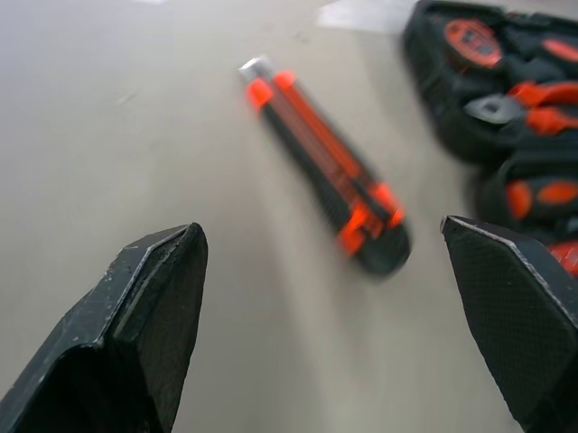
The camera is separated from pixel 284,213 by 17.7 cm.
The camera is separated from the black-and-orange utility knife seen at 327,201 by 18.4 cm.
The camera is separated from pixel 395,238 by 17.5 cm.
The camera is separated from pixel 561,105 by 24.5 cm.
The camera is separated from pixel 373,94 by 23.3 cm.
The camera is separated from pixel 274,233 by 17.1 cm.
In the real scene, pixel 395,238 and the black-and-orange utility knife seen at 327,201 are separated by 3.8 cm, point to point.
